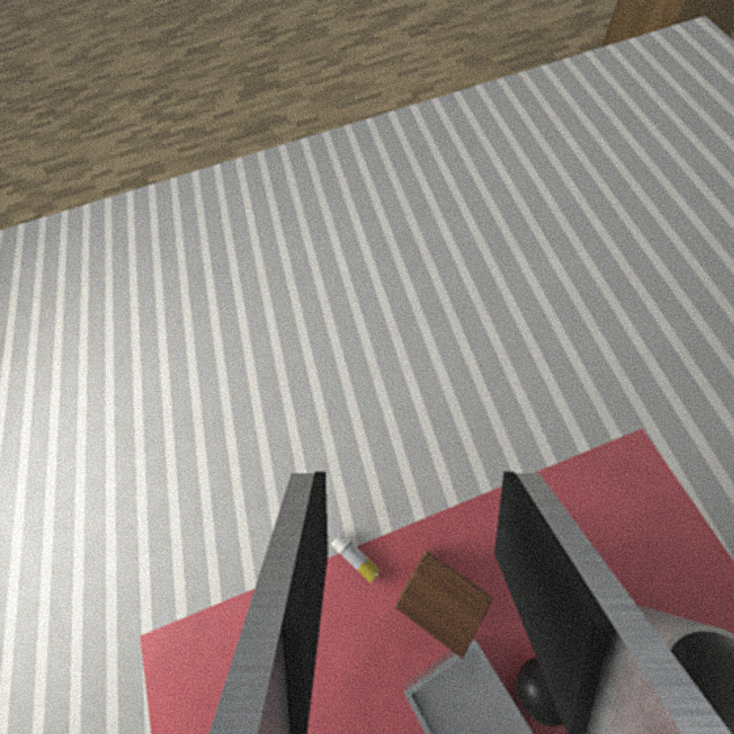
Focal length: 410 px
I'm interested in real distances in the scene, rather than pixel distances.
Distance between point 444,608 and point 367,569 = 11.1 cm
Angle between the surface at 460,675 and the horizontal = 0°
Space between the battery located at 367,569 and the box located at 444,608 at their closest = 2.5 cm
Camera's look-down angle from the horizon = 66°
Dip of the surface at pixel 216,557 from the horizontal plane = 0°
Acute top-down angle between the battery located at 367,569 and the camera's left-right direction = 41°
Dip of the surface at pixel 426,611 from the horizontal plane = 0°
